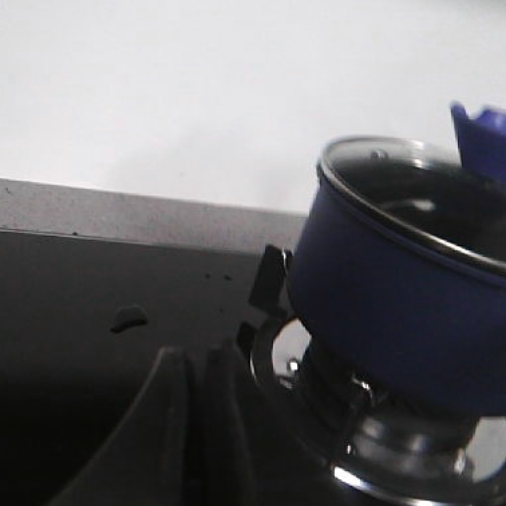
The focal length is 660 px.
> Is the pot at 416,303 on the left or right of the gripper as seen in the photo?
Right.
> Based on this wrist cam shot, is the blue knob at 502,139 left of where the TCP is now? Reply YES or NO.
NO.
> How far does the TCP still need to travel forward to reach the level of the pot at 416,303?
17.0 cm.
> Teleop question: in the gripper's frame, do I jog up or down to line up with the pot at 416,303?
Down.
